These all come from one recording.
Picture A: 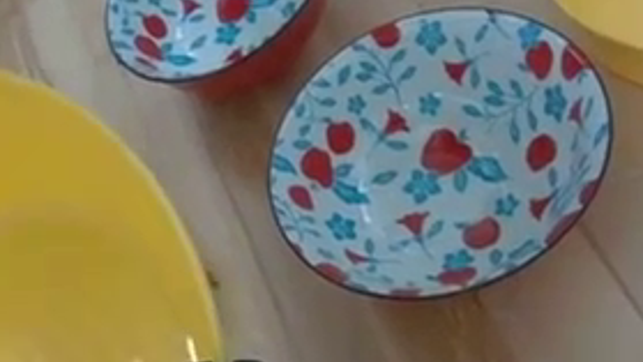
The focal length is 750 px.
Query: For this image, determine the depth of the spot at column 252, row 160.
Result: The camera is separated from the spot at column 252, row 160 by 0.383 m.
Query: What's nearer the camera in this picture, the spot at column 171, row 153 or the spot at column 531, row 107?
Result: From the camera's viewpoint, the closer of the spot at column 171, row 153 and the spot at column 531, row 107 is the spot at column 531, row 107.
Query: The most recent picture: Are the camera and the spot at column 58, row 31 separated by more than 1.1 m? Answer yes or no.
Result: no
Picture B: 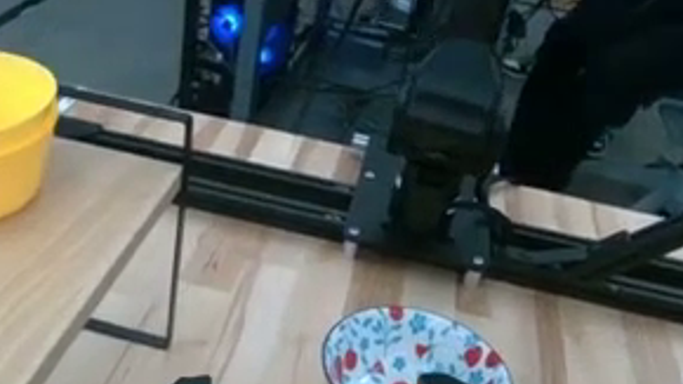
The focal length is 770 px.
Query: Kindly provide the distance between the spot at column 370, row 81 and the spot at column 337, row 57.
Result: The actual distance between the spot at column 370, row 81 and the spot at column 337, row 57 is close to 0.245 m.
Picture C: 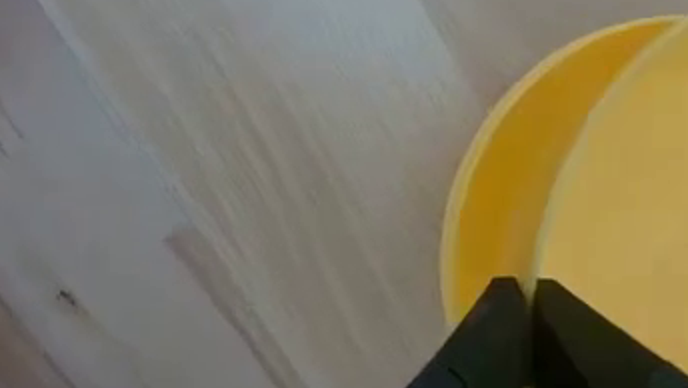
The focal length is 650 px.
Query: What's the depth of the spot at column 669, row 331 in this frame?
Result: The spot at column 669, row 331 sits 0.135 m from the camera.
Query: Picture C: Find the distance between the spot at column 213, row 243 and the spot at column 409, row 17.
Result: In the real scene, the spot at column 213, row 243 and the spot at column 409, row 17 are separated by 0.086 m, point to point.
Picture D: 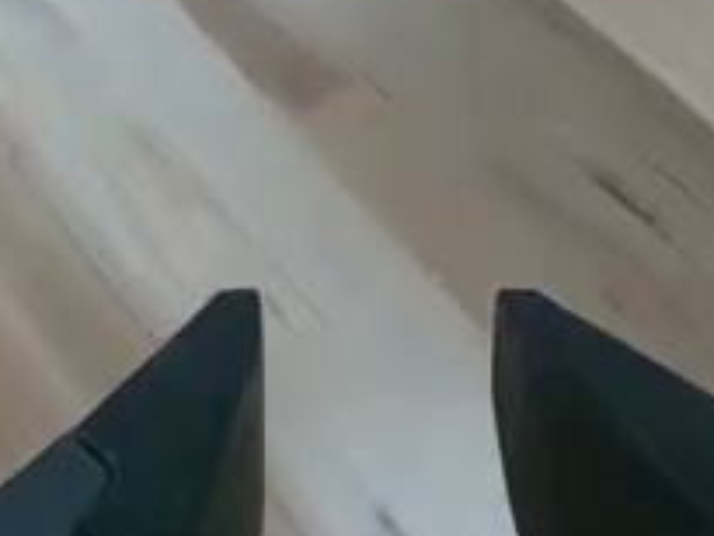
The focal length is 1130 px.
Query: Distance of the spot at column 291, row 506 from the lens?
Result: The camera sees the spot at column 291, row 506 at a depth of 0.391 m.
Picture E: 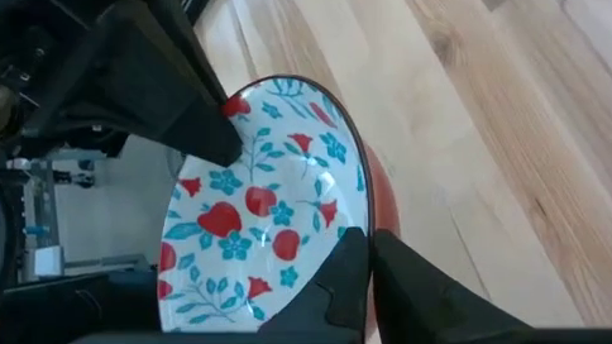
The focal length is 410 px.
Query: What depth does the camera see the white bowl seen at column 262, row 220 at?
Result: Judging by eye, the white bowl seen at column 262, row 220 is 0.192 m from the camera.
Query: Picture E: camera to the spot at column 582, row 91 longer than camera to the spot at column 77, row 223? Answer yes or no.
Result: no
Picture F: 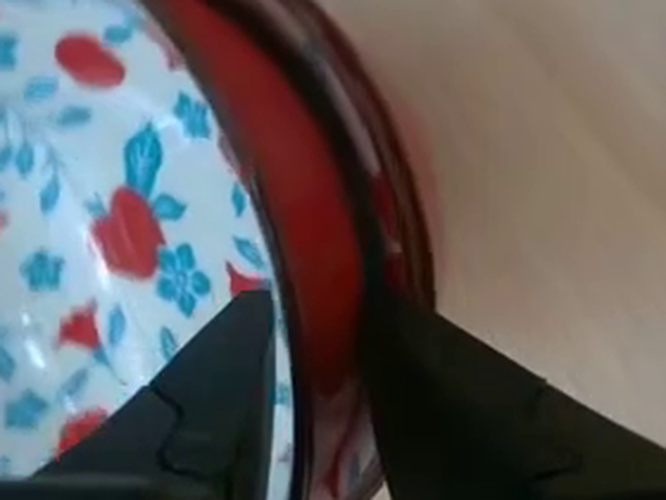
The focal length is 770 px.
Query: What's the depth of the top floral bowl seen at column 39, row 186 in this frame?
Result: The range from the camera to the top floral bowl seen at column 39, row 186 is 0.154 m.
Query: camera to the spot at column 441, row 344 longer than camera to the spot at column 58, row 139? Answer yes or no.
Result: no
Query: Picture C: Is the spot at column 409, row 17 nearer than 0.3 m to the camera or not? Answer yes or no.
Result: yes
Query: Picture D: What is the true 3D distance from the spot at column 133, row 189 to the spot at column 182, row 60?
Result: The estimated distance from the spot at column 182, row 60 to the spot at column 133, row 189 is 0.067 m.
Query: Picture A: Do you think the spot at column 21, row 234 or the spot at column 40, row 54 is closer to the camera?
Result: Of the spot at column 21, row 234 and the spot at column 40, row 54, nearest the camera position is the spot at column 21, row 234.
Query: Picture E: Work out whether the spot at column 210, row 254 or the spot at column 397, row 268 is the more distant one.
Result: Of the spot at column 210, row 254 and the spot at column 397, row 268, the one sitting further away is the spot at column 210, row 254.
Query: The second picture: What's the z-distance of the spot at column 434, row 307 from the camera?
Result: From the lens, the spot at column 434, row 307 is about 0.631 m away.
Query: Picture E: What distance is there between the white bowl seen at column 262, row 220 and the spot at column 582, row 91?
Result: Straight-line distance, the white bowl seen at column 262, row 220 to the spot at column 582, row 91: 0.185 m.
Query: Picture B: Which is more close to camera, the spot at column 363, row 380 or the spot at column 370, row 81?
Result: Of the spot at column 363, row 380 and the spot at column 370, row 81, the camera is closer to the spot at column 363, row 380.
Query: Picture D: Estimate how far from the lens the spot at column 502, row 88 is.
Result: The spot at column 502, row 88 appears at a camera distance of 0.473 m.
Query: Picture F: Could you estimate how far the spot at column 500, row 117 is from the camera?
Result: The distance from the camera to the spot at column 500, row 117 is 0.156 m.
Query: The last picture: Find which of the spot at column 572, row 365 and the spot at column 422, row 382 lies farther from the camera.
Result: Between the spot at column 572, row 365 and the spot at column 422, row 382, the one lying at greater depth is the spot at column 572, row 365.
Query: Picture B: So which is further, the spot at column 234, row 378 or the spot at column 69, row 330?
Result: Measured from the camera, the farther of the spot at column 234, row 378 and the spot at column 69, row 330 is the spot at column 234, row 378.
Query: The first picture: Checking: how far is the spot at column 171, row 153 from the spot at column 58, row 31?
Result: A string stretched from the spot at column 171, row 153 to the spot at column 58, row 31 would measure 0.150 m.
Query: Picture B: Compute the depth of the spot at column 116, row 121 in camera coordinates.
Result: The camera depth at the spot at column 116, row 121 is 0.810 m.
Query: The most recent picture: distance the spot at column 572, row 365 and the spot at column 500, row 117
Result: In the real scene, the spot at column 572, row 365 and the spot at column 500, row 117 are separated by 0.051 m, point to point.
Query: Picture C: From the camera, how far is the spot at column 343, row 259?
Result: Relative to the camera, the spot at column 343, row 259 sits at a depth of 0.197 m.
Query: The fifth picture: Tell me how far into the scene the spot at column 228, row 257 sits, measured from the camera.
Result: The camera is separated from the spot at column 228, row 257 by 0.193 m.
